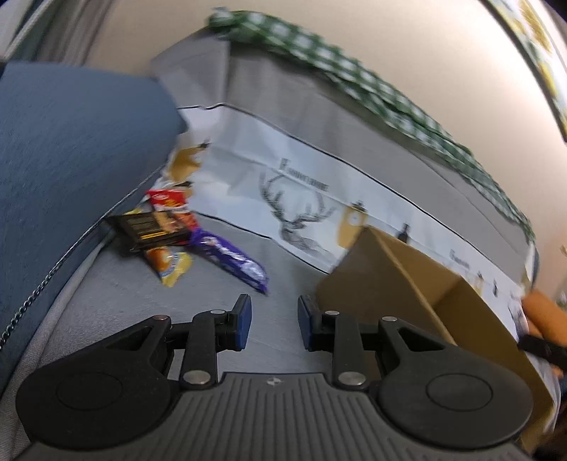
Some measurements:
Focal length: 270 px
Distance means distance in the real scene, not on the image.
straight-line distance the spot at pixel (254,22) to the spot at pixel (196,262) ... 51.1 centimeters
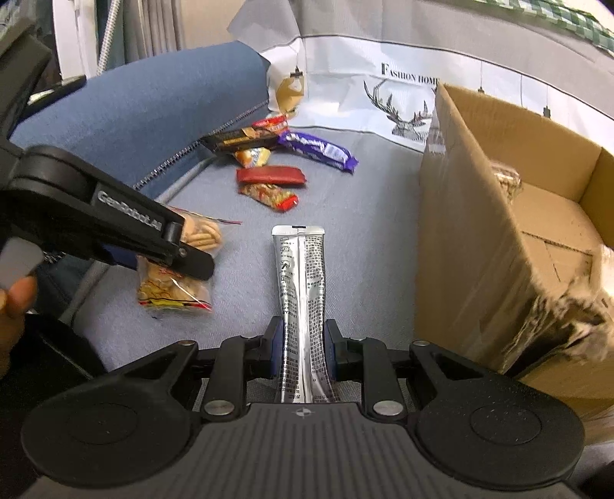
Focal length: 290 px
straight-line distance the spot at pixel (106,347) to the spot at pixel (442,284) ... 24.2 centimeters
